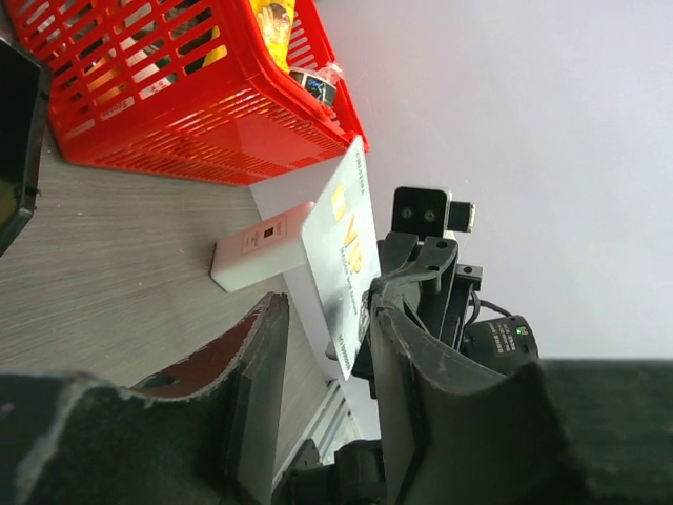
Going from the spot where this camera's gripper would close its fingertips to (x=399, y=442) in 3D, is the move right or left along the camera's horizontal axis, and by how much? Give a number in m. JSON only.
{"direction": "right", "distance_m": 0.017}

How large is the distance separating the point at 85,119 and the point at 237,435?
0.403 m

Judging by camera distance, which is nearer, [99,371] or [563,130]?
[99,371]

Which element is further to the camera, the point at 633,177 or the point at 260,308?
the point at 633,177

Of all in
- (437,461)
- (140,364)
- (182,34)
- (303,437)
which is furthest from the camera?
(303,437)

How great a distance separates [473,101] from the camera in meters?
0.709

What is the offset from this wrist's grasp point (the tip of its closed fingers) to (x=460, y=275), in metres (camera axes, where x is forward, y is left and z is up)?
(0.136, -0.088, 0.004)

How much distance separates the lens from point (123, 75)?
0.357 meters

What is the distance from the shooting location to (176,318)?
47.1 centimetres

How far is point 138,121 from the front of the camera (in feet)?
1.173

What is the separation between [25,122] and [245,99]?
6.44 inches

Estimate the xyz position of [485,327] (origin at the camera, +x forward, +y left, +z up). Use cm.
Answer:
(32.6, -11.7, -5.8)

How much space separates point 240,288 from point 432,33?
1.785 feet

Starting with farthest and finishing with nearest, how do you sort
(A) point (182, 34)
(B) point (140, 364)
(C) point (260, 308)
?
(B) point (140, 364), (A) point (182, 34), (C) point (260, 308)

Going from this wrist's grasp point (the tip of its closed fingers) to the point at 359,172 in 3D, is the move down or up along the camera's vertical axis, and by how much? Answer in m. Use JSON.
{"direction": "up", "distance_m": 0.049}

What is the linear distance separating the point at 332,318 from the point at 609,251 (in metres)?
0.704

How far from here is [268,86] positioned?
1.076 ft

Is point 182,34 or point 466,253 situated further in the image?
point 466,253

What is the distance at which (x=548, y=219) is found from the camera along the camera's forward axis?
0.703 m

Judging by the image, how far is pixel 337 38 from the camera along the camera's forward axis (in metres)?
0.752

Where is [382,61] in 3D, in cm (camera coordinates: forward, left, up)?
(73.8, -8.0, 34.7)

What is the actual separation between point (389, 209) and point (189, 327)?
423 mm

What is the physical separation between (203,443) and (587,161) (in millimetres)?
777

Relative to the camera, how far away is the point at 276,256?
1.781 ft

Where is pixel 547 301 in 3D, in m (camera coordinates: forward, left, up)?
(0.723, -0.370, -0.082)

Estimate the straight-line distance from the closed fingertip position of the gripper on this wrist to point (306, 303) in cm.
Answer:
67.0

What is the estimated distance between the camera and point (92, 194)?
0.420 m
